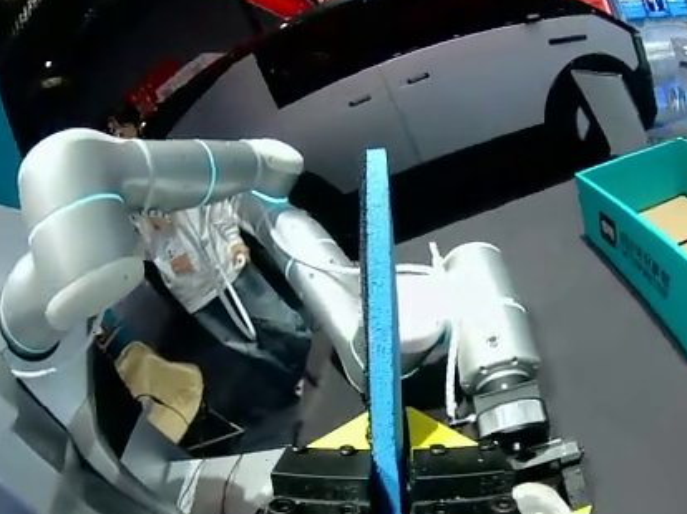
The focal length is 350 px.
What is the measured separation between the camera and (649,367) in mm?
309

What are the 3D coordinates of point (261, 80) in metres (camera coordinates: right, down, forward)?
(-0.629, -1.285, 2.298)

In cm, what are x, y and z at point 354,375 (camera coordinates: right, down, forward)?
(1.2, 15.9, 45.7)

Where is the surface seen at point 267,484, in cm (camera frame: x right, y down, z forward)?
(-20.8, 55.8, 73.1)

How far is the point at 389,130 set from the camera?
2.38 m

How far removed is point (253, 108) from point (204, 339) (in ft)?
6.45

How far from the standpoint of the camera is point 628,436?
26.3cm

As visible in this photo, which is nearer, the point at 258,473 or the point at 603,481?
the point at 603,481

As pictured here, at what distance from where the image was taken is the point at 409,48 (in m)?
2.12

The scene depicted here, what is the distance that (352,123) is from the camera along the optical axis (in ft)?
7.81

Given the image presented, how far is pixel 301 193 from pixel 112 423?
2.12 metres

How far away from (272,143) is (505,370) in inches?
20.80

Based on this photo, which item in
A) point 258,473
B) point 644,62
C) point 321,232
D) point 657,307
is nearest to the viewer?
point 657,307

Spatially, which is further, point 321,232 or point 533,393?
point 321,232

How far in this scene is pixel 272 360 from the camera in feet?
5.25

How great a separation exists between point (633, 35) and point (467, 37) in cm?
145.8

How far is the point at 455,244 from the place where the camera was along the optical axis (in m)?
0.81

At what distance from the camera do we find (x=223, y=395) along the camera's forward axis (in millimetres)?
2204

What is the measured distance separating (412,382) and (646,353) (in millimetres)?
363

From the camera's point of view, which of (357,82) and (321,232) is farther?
(357,82)

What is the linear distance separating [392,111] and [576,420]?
232.2cm

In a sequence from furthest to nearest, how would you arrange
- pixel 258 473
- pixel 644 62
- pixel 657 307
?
pixel 644 62 → pixel 258 473 → pixel 657 307

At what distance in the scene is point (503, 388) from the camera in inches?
12.19
